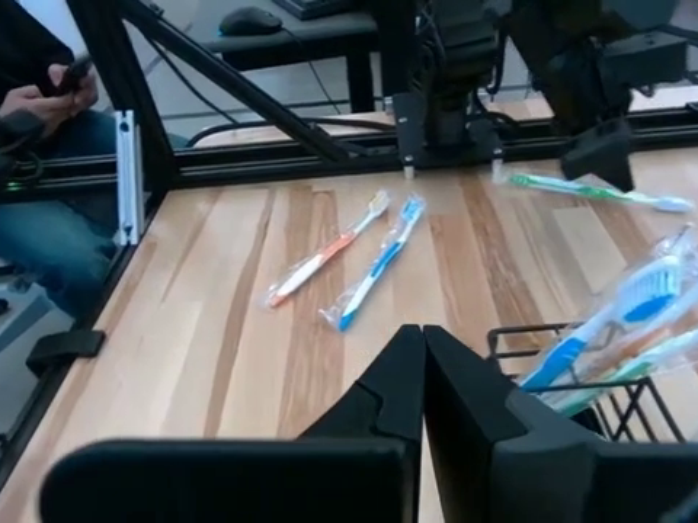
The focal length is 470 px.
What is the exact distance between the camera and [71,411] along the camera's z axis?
0.373 metres

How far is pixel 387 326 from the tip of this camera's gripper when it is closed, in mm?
295

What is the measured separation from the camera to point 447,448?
3.07 inches

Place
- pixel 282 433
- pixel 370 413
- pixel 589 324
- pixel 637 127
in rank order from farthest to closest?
pixel 637 127
pixel 282 433
pixel 589 324
pixel 370 413

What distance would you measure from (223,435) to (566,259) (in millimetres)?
336

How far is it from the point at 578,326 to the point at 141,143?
0.524m

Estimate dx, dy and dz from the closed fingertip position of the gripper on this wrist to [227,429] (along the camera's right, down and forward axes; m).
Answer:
(-0.104, 0.103, 0.237)

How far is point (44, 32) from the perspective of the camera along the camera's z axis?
3.796 feet

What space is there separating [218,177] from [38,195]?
23.8 centimetres

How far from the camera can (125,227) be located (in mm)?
533

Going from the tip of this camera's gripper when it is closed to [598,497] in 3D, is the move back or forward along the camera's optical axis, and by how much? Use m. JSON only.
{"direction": "back", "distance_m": 0.074}

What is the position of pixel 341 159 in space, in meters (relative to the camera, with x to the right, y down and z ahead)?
(-0.009, -0.127, 0.585)

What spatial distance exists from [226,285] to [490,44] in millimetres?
364

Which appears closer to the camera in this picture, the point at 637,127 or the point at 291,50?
the point at 637,127

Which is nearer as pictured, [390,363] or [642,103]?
[390,363]

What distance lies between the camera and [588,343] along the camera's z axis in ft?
0.700

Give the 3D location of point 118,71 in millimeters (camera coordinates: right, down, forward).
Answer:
(-243, -201, 510)

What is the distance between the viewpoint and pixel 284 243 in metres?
0.503

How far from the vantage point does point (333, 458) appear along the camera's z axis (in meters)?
0.035

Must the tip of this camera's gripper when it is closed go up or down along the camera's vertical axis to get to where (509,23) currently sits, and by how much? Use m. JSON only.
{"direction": "up", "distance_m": 0.216}

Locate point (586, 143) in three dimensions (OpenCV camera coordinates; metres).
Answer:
(0.188, -0.094, 0.361)

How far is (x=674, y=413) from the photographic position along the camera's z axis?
310 mm

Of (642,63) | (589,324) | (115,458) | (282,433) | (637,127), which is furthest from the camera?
(637,127)

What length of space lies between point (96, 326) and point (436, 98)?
1.381 feet

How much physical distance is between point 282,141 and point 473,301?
1.182ft

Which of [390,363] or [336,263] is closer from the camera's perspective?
[390,363]

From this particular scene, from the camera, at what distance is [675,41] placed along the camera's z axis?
1.148 ft
